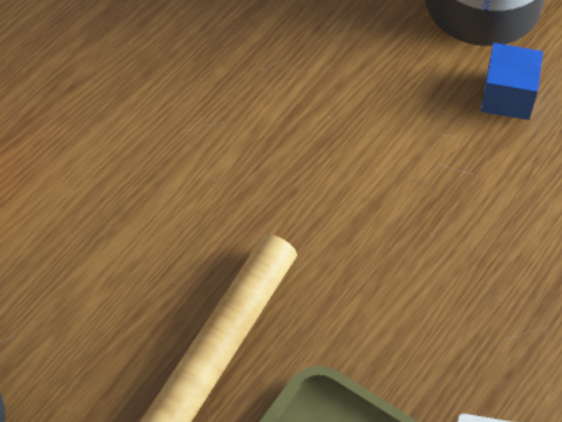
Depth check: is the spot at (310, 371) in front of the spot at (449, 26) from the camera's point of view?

Yes.

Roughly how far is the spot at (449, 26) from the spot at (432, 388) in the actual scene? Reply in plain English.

The distance from the spot at (449, 26) to the spot at (432, 388) is 273 mm.

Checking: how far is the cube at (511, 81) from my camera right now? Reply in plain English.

The cube at (511, 81) is at a depth of 732 mm.

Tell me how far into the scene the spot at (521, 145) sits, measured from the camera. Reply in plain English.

From the viewpoint of this photo, the spot at (521, 145) is 748 mm away.

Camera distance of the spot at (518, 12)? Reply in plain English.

Looking through the camera, the spot at (518, 12) is about 761 mm away.

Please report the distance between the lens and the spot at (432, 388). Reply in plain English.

The distance from the camera to the spot at (432, 388) comes out to 664 mm.

